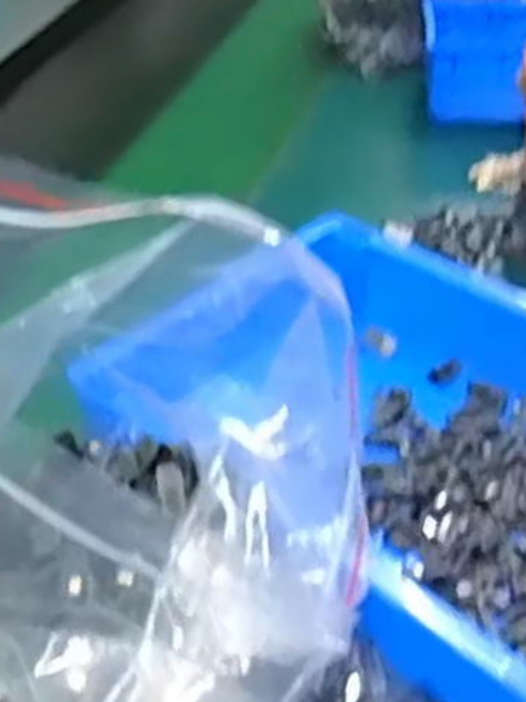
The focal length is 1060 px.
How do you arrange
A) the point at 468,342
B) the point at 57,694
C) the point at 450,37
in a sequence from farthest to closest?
the point at 450,37, the point at 468,342, the point at 57,694

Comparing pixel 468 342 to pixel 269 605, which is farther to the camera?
pixel 468 342

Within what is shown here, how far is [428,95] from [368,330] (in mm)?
350

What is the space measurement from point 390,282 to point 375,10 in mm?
443

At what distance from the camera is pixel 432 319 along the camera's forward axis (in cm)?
60.5

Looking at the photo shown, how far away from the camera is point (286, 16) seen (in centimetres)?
109.3

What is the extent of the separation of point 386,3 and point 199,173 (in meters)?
0.230

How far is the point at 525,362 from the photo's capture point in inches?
22.75

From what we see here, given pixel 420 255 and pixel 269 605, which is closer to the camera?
pixel 269 605

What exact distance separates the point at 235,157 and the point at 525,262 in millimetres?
344

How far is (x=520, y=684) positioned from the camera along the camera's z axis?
1.269ft

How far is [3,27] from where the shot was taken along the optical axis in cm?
162.9

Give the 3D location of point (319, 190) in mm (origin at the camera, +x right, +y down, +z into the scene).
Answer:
(48, -138, 908)

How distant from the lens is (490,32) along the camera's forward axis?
0.877 metres

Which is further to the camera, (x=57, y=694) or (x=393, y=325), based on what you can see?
(x=393, y=325)

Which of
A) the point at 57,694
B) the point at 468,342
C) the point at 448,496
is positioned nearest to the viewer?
the point at 57,694

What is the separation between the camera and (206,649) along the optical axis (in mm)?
353

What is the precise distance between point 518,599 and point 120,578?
185 millimetres

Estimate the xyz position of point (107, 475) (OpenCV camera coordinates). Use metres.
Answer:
(-0.064, 0.051, 0.437)

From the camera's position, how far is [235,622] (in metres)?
0.355

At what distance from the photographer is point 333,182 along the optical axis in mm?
904

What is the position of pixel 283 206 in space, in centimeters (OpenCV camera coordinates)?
(1.8, -12.6, 91.9)

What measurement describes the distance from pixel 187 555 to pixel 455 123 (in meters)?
0.580
